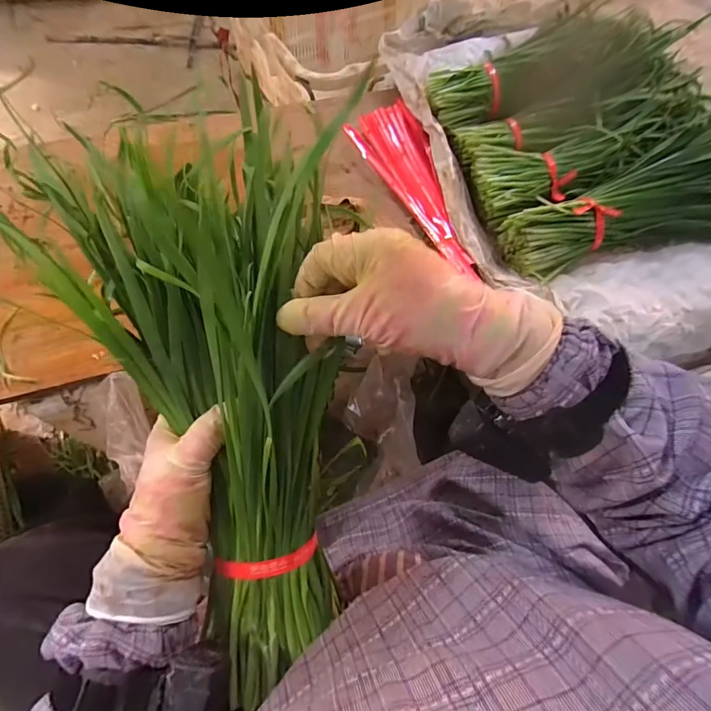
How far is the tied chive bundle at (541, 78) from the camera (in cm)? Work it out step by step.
Endpoints: (444, 129), (686, 28)
Actual size ≈ 40.3 cm
Size in the image = √((686 - 444)² + (129 - 28)²) = 262 px
Focal length ≈ 420 px
Distance = focal length · actual size / size in the image = 420 · 40.3 / 262 = 64.6 cm
